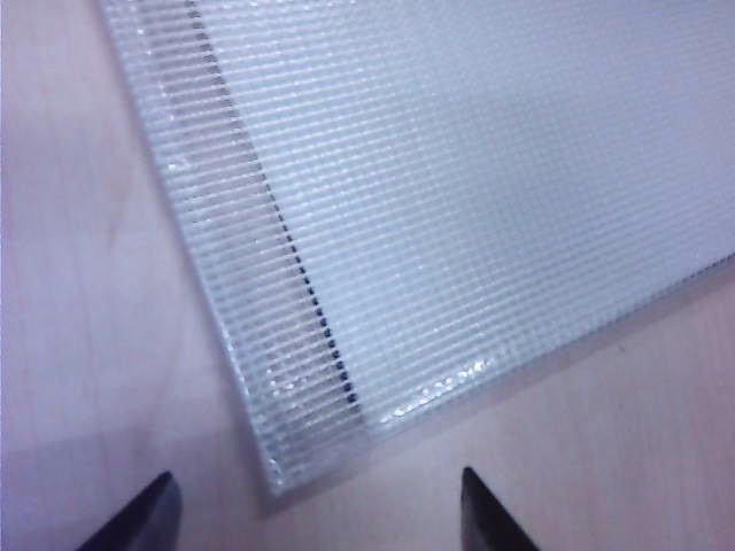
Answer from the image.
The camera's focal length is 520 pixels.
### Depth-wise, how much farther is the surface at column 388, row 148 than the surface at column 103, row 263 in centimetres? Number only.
2.4

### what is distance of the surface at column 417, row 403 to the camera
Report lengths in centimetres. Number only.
13.8

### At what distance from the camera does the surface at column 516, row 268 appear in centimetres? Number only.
15.1

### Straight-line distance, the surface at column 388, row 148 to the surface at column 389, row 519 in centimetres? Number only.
9.7

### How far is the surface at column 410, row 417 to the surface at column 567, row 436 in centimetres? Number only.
4.9

